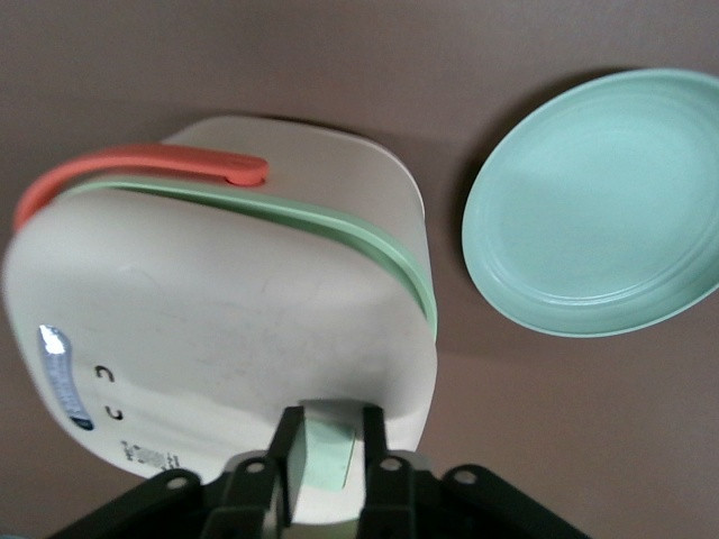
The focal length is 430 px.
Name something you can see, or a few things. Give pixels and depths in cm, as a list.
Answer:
- cooker (225, 325): 16.2 cm
- pale green button (335, 458): 18.6 cm

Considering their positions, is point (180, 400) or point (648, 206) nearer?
point (180, 400)

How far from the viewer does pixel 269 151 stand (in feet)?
0.743

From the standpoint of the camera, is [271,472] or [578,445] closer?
[271,472]

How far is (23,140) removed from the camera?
331 mm

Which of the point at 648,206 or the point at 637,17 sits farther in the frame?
the point at 648,206

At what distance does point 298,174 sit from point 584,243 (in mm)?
233

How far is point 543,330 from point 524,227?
8.8cm

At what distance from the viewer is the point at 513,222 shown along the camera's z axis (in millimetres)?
319

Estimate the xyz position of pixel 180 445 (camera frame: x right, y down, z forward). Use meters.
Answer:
(-0.087, 0.083, 0.203)

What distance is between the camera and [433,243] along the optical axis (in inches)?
13.49

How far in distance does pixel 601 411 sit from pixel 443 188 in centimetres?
28.3

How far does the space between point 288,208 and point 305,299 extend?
37 mm

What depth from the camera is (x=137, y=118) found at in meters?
0.313

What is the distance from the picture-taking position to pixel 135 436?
0.204m

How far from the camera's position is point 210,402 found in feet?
0.599

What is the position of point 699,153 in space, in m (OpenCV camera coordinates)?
(0.218, -0.076, 0.279)

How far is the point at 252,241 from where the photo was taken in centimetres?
15.7
